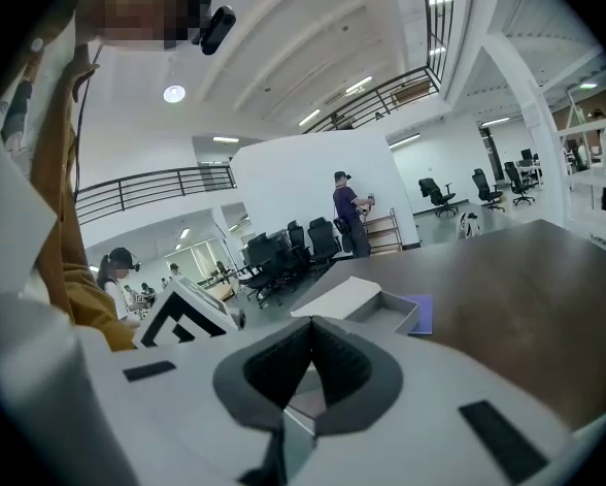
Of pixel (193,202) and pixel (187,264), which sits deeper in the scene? pixel (187,264)
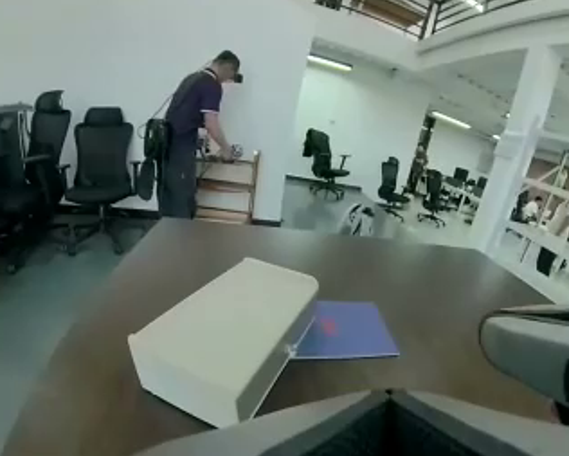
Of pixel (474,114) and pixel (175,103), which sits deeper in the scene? pixel (474,114)
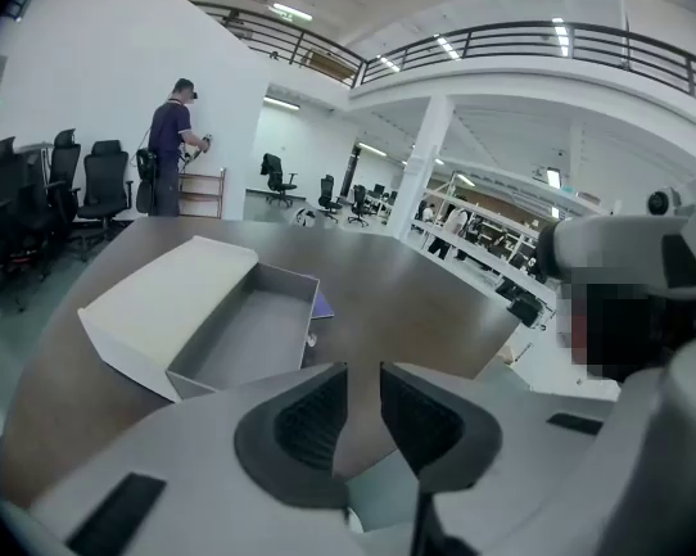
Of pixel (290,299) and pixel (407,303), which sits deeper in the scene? pixel (407,303)
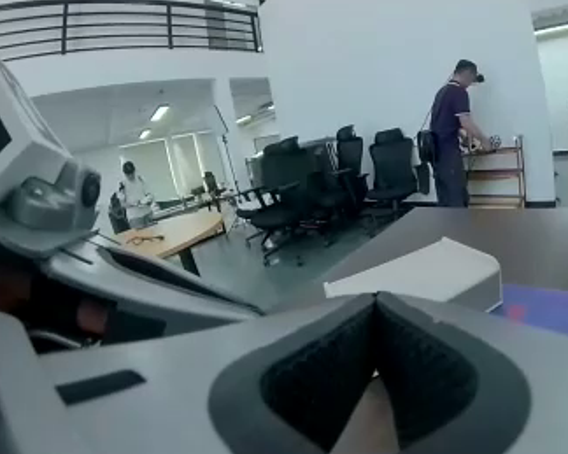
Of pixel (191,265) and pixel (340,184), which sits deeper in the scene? pixel (340,184)
